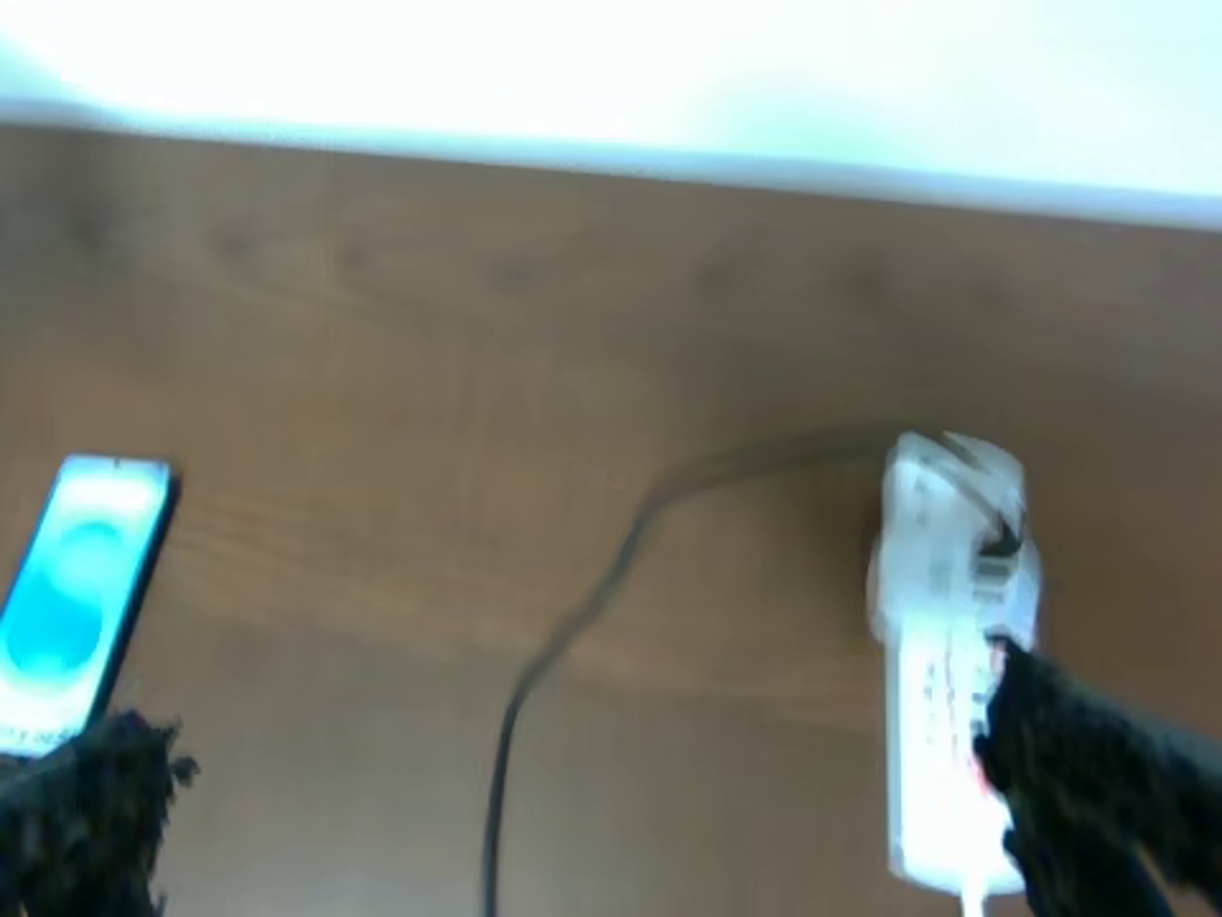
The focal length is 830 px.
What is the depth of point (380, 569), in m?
0.459
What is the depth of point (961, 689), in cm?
38.6
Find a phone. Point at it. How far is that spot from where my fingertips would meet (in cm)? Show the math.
Where the fingertips would meet: pixel (539, 758), depth ≈ 9.5 cm
Phone: pixel (49, 663), depth ≈ 43.8 cm
Ahead = object depth − fingertip depth = 43.8 − 9.5 = 34.3 cm
Right of the fingertips ≈ -26.2 cm
Down from the fingertips ≈ 7.7 cm
Straight-line distance = √(ahead² + right² + down²) = √(34.3² + (-26.2)² + 7.7²) = 43.8 cm
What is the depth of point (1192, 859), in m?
0.062
